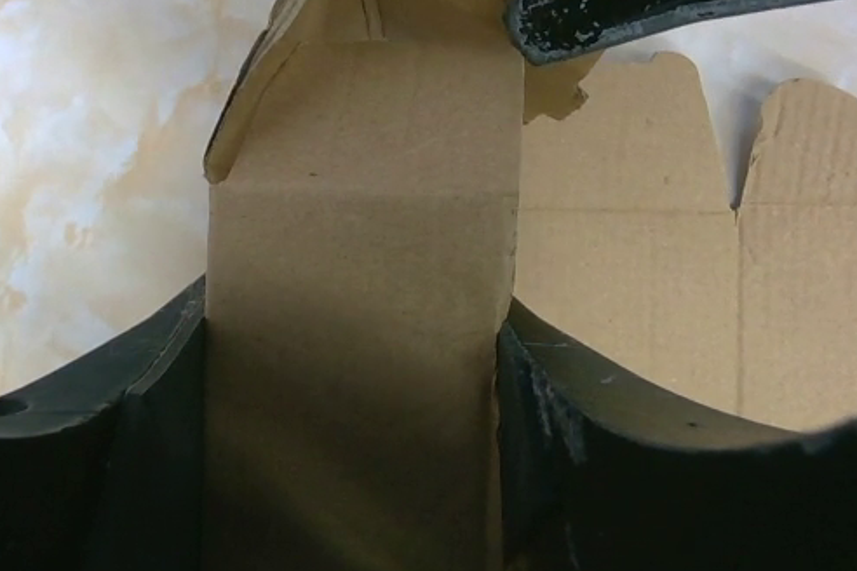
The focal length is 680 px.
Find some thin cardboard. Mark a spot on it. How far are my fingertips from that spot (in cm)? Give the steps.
Where the fingertips would meet: at (345, 282), depth: about 14.9 cm
Thin cardboard: at (361, 159), depth: about 11.2 cm
Forward = object depth - fingertip depth = 11.2 - 14.9 = -3.7 cm
Right of the fingertips: about 0.2 cm
Down from the fingertips: about -2.5 cm
Straight-line distance = sqrt(forward^2 + right^2 + down^2) = sqrt((-3.7)^2 + 0.2^2 + (-2.5)^2) = 4.5 cm
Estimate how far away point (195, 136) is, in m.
0.216
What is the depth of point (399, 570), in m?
0.103
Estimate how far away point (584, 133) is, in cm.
20.8
